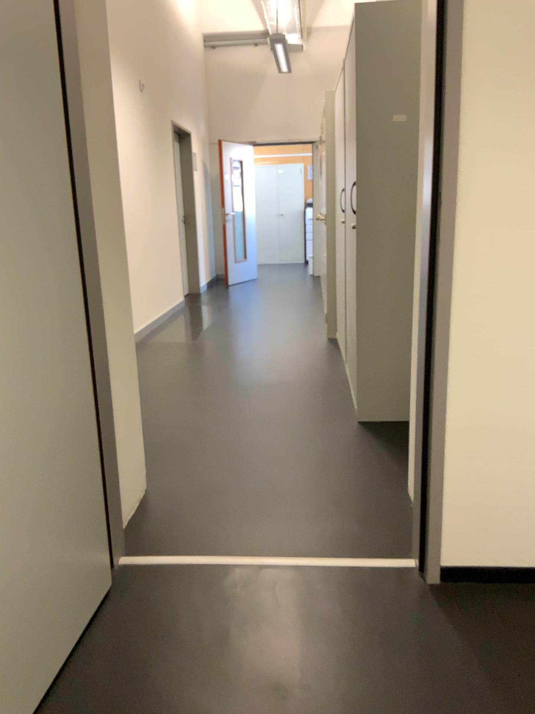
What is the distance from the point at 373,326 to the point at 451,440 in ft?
4.35

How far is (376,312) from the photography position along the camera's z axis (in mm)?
2857

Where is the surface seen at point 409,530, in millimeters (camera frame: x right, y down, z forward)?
(458, 578, 1914)

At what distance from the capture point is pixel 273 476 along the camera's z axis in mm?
2391

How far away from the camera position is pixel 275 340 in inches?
189

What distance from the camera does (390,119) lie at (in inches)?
103

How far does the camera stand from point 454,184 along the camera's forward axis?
1440 millimetres

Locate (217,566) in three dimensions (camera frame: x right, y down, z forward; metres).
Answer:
(-0.15, 0.65, 1.79)

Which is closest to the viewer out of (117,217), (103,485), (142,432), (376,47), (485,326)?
(485,326)

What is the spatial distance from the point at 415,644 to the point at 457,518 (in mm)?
362

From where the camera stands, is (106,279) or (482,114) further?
(106,279)

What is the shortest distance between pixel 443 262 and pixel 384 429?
152 centimetres

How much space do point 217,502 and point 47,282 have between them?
3.79ft

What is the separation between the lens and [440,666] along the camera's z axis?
138 cm

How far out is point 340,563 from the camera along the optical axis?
5.86 ft

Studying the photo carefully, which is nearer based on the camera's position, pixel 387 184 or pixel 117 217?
pixel 117 217

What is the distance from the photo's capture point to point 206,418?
3117 mm

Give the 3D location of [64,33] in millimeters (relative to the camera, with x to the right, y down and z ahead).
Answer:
(-505, -788, 1495)

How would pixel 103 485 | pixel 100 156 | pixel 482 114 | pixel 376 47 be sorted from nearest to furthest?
1. pixel 482 114
2. pixel 103 485
3. pixel 100 156
4. pixel 376 47

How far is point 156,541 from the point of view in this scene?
6.33 feet

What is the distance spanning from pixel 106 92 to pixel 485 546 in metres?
1.77

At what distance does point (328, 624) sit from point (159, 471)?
1.14 metres

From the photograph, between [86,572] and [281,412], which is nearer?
[86,572]
